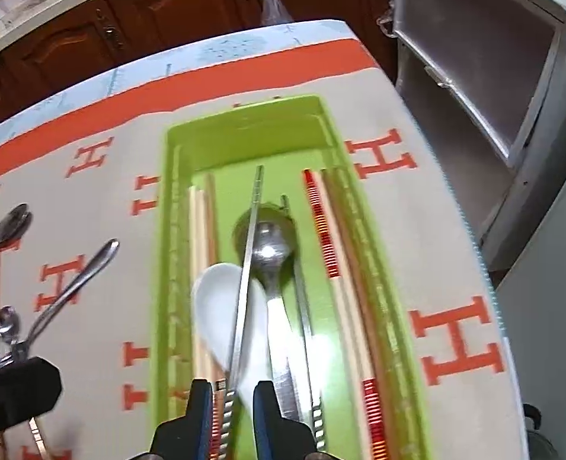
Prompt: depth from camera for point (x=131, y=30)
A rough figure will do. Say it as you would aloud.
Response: thirty-three inches

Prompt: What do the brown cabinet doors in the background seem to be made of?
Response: Wood

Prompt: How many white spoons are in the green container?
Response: There is one white spoon in the green container.

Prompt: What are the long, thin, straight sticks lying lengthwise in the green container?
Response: They are chopsticks.

